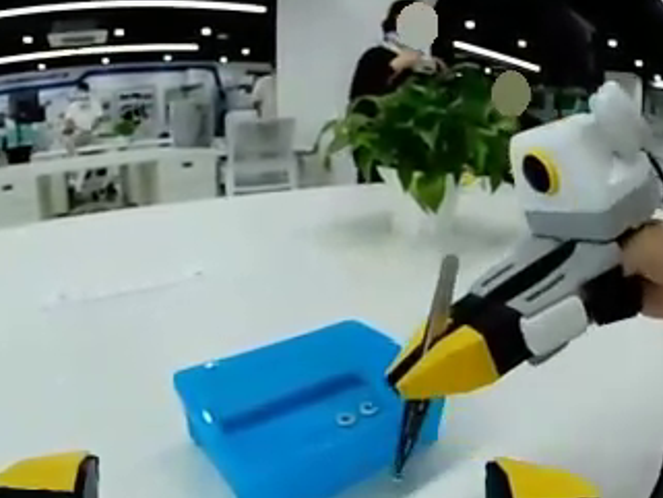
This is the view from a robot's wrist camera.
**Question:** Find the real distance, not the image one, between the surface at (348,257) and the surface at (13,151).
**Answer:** 5119mm.

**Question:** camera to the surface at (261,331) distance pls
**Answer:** 464mm.

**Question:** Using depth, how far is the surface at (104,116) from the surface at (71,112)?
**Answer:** 411mm.

